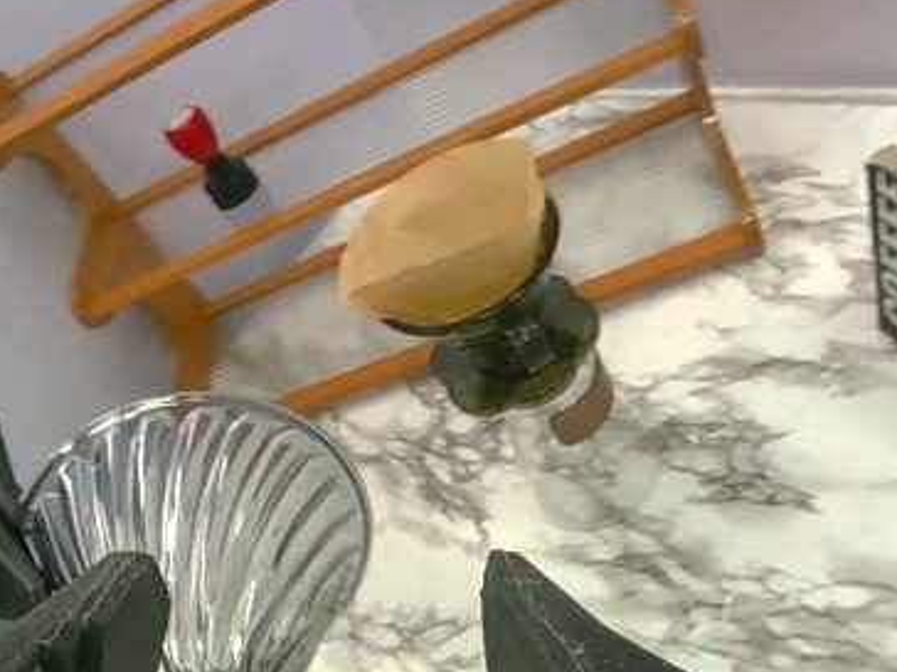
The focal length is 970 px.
Prompt: Quick check: width of the brown filter near (x=442, y=247)? Tell me briefly.
Response: Close to 10.7 cm.

Prompt: Camera-to-brown filter near (x=442, y=247) range? Tell me briefly.
Response: Looks like 46.1 cm.

